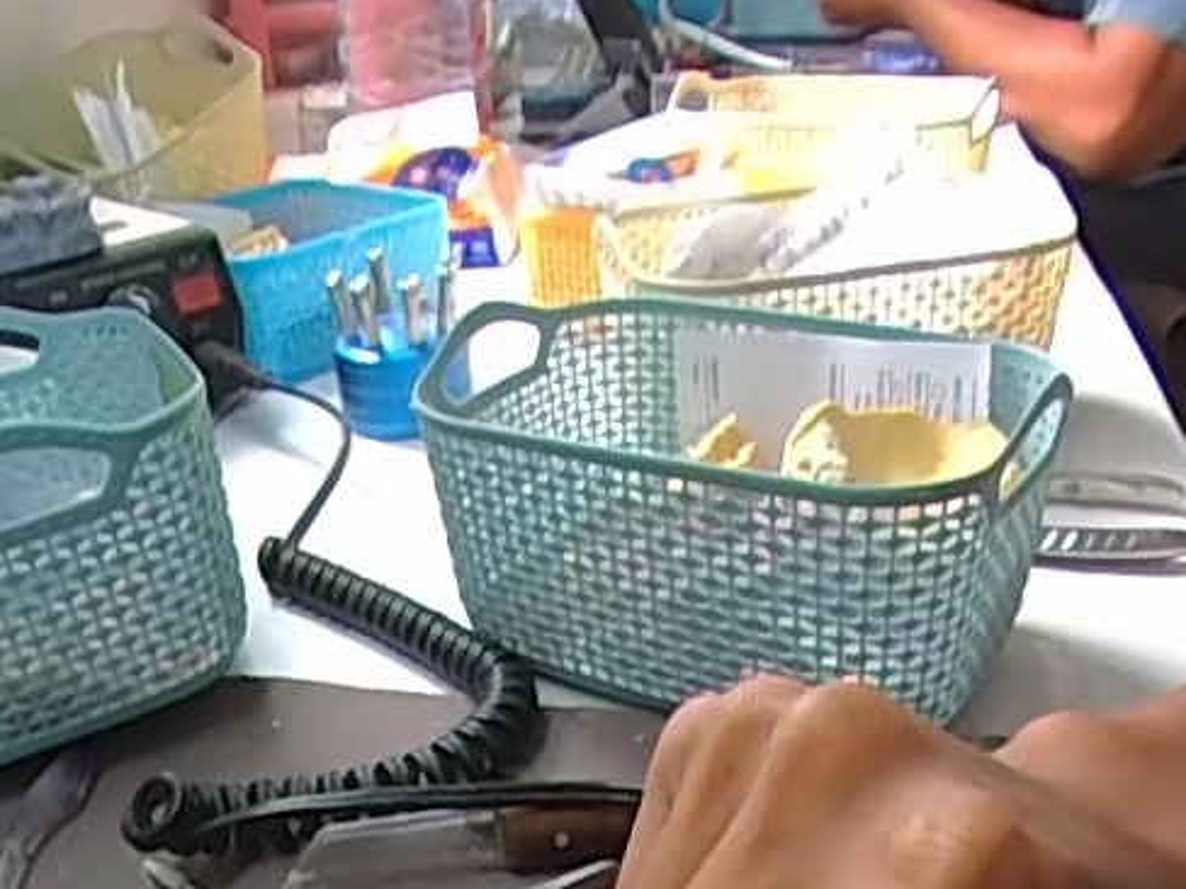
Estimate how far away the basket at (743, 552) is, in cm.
39.9
